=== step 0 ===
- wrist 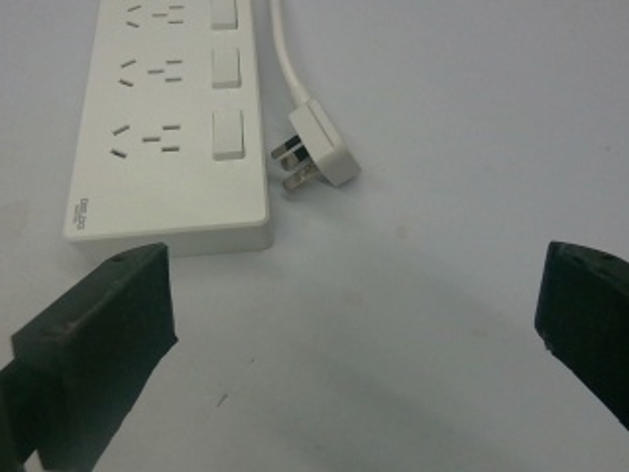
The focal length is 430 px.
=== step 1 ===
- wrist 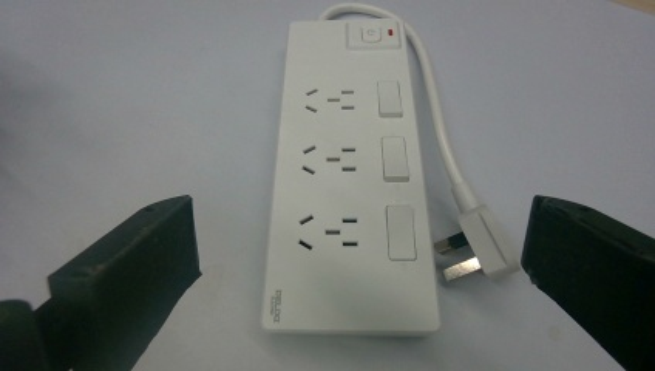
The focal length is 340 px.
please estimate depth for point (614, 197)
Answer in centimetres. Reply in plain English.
Its depth is about 20.4 centimetres.
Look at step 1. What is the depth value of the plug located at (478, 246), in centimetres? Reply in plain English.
I'd say 16.4 centimetres.
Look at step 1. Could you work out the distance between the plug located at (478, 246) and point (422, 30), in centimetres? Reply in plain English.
My estimate is 19.3 centimetres.
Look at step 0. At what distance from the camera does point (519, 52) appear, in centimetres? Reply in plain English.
Around 27.3 centimetres.
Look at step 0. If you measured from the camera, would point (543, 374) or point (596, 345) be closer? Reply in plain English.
Point (596, 345), I think.
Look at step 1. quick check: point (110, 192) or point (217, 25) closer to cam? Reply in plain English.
Should be point (110, 192).
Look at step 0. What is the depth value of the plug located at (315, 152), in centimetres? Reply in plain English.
That's 19.1 centimetres.
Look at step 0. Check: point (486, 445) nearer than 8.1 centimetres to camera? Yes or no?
no
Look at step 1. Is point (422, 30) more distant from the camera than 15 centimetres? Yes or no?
yes
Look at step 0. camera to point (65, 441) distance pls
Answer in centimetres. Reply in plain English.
It's 6.3 centimetres away.
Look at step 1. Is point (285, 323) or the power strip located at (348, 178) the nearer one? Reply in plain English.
Point (285, 323) is nearer the lens.
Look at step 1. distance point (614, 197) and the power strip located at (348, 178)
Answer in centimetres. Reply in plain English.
Looks like 16.4 centimetres.
